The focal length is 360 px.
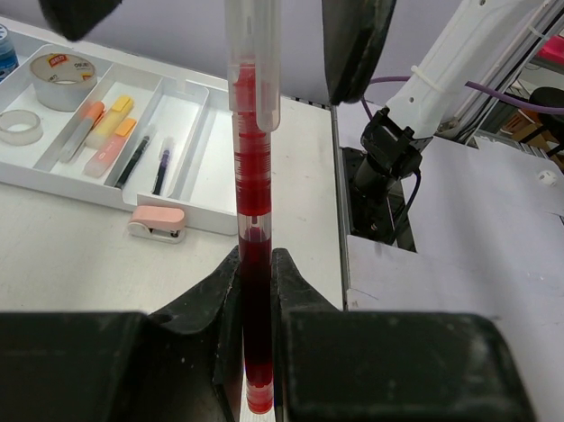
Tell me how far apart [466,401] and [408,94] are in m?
0.48

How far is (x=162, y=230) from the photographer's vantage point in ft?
1.39

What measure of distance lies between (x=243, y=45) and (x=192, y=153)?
0.48m

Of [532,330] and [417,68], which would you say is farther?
[532,330]

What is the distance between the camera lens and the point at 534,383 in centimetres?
45.7

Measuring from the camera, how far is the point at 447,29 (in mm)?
402

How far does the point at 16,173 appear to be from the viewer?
1.303ft

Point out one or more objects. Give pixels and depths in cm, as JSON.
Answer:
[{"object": "tray", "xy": [193, 113], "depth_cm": 59.5}, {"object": "pen", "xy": [254, 221], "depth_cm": 9.7}]

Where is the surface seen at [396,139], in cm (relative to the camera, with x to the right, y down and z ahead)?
(15.5, -9.6, 48.1)

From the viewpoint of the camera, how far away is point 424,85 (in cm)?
43.8

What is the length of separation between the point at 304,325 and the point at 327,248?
469mm

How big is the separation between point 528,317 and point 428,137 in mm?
315

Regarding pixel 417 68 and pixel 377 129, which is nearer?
pixel 417 68

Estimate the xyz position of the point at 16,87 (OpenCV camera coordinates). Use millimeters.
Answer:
(-381, -177, 496)

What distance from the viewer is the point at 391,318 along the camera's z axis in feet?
0.11

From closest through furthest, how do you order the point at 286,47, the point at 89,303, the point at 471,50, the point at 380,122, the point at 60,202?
the point at 89,303 → the point at 471,50 → the point at 60,202 → the point at 380,122 → the point at 286,47

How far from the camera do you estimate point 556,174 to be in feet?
2.78

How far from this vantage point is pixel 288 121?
2.202 ft
